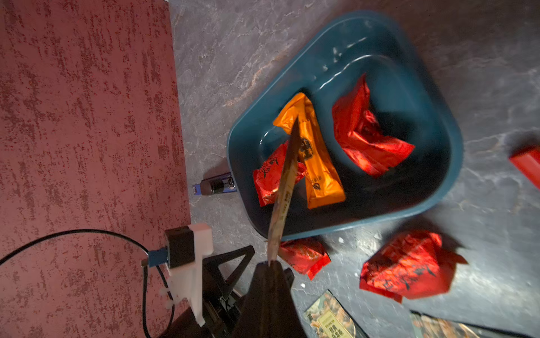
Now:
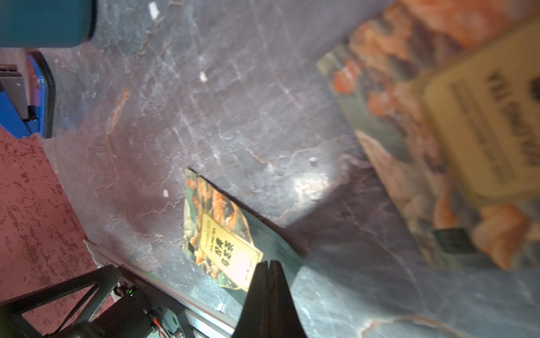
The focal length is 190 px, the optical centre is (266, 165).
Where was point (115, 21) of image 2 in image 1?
hidden
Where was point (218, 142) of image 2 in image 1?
[353, 295]
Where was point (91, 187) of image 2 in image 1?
[230, 238]
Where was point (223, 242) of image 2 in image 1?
[337, 329]
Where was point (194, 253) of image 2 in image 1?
[311, 320]
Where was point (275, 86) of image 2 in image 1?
[390, 303]
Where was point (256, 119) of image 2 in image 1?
[377, 304]
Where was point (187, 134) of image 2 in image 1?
[335, 280]
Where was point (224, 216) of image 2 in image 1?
[343, 320]
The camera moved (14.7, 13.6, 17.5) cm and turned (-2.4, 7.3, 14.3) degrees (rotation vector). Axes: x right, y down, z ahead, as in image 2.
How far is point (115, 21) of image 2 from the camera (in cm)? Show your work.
In image 1: hidden, so can't triangulate
Depth by eye: about 11.9 cm
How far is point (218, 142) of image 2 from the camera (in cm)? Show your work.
In image 1: (353, 295)
Lens distortion: small, but non-square pixels can throw off triangulation
Depth by eye: about 10.5 cm
